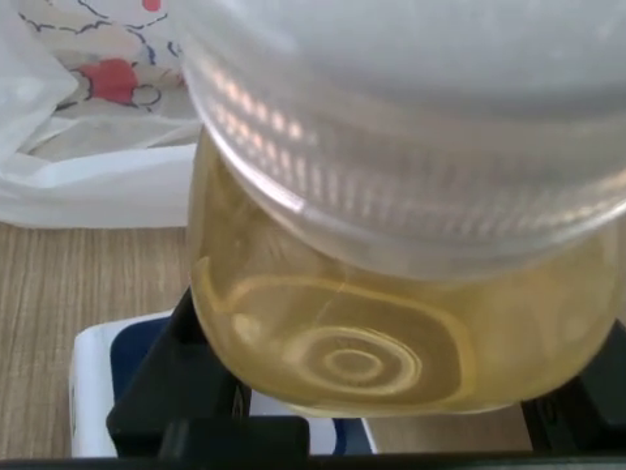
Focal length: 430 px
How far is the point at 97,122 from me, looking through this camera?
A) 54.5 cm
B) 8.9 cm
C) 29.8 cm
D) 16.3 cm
C)
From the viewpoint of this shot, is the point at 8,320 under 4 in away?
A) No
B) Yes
A)
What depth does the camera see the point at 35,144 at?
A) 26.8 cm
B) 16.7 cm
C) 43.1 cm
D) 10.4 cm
A)
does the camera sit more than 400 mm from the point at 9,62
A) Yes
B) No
B)
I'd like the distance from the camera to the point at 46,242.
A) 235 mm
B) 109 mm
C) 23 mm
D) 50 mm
A)
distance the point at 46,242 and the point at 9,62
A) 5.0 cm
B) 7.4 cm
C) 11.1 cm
C)
